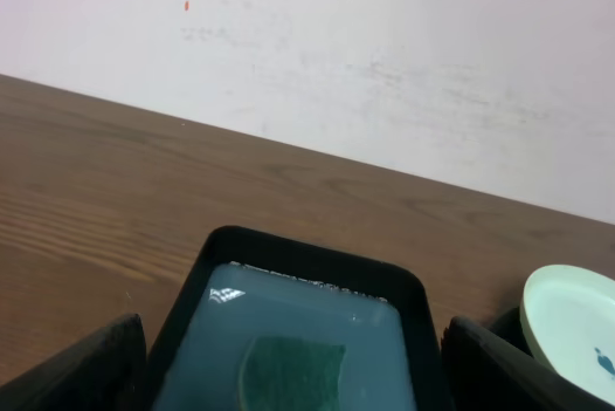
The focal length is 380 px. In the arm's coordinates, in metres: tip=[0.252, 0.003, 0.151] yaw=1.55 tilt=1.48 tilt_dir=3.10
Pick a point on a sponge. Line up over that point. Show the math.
Sponge: pixel (291, 370)
Spot straight below the gripper: below the picture
Error right in the picture ≈ 0.036 m
Error up in the picture ≈ 0.102 m
Picture right, in the arm's axes = (cos(yaw), sin(yaw)) = (cos(1.55), sin(1.55)) = (0.021, 1.000)
Picture up, in the arm's axes = (-sin(yaw), cos(yaw)) = (-1.000, 0.021)
Move = error right · picture right + error up · picture up = 0.036 · (0.021, 1.000) + 0.102 · (-1.000, 0.021) = (-0.101, 0.038) m
New position = tip + move = (0.252, 0.003) + (-0.101, 0.038) = (0.151, 0.041) m
Length of the move = √((-0.101)² + 0.038²) = 0.108 m
Lined up already (within 0.02 m)? 0.108 ≥ 0.02, so no
